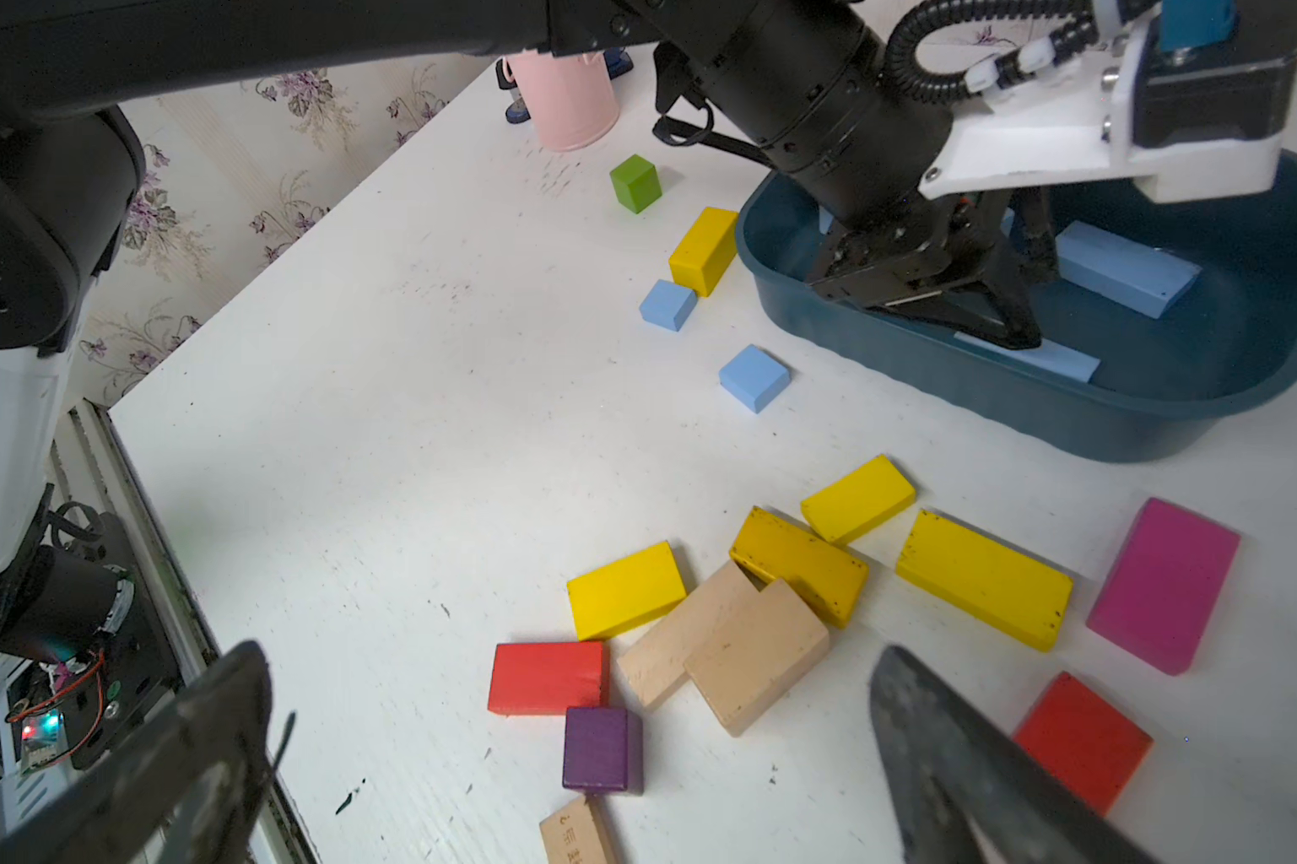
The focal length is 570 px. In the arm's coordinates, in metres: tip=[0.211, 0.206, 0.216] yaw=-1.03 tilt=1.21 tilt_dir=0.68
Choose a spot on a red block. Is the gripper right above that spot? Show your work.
Red block: at (1088, 746)
Going straight down, the gripper lands at: (735, 809)
Offset right in the picture ≈ 0.134 m
Offset up in the picture ≈ 0.015 m
Picture right, in the arm's axes = (cos(yaw), sin(yaw)) = (cos(-1.03), sin(-1.03)) = (0.515, -0.857)
Picture up, in the arm's axes = (-sin(yaw), cos(yaw)) = (0.857, 0.515)
Move = offset right × picture right + offset up × picture up = 0.134 × (0.515, -0.857) + 0.015 × (0.857, 0.515) = (0.082, -0.107) m
Target = tip + move = (0.211, 0.206) + (0.082, -0.107) = (0.293, 0.099) m
Distance to move = √(0.082² + (-0.107)²) = 0.135 m
Lined up (within 0.02 m)? 0.135 ≥ 0.02, so no
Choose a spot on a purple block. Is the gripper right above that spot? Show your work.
Purple block: at (599, 728)
Going straight down, the gripper lands at: (735, 809)
Offset right in the picture ≈ -0.052 m
Offset up in the picture ≈ 0.026 m
Picture right, in the arm's axes = (cos(yaw), sin(yaw)) = (cos(-1.03), sin(-1.03)) = (0.515, -0.857)
Picture up, in the arm's axes = (-sin(yaw), cos(yaw)) = (0.857, 0.515)
Move = offset right × picture right + offset up × picture up = -0.052 × (0.515, -0.857) + 0.026 × (0.857, 0.515) = (-0.004, 0.058) m
Target = tip + move = (0.211, 0.206) + (-0.004, 0.058) = (0.207, 0.264) m
Distance to move = √((-0.004)² + 0.058²) = 0.058 m
Lined up (within 0.02 m)? 0.058 ≥ 0.02, so no
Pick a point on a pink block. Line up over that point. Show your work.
Pink block: at (1156, 602)
Going straight down, the gripper lands at: (735, 809)
Offset right in the picture ≈ 0.179 m
Offset up in the picture ≈ 0.059 m
Picture right, in the arm's axes = (cos(yaw), sin(yaw)) = (cos(-1.03), sin(-1.03)) = (0.515, -0.857)
Picture up, in the arm's axes = (-sin(yaw), cos(yaw)) = (0.857, 0.515)
Move = offset right × picture right + offset up × picture up = 0.179 × (0.515, -0.857) + 0.059 × (0.857, 0.515) = (0.143, -0.123) m
Target = tip + move = (0.211, 0.206) + (0.143, -0.123) = (0.354, 0.083) m
Distance to move = √(0.143² + (-0.123)²) = 0.189 m
Lined up already (within 0.02 m)? 0.189 ≥ 0.02, so no
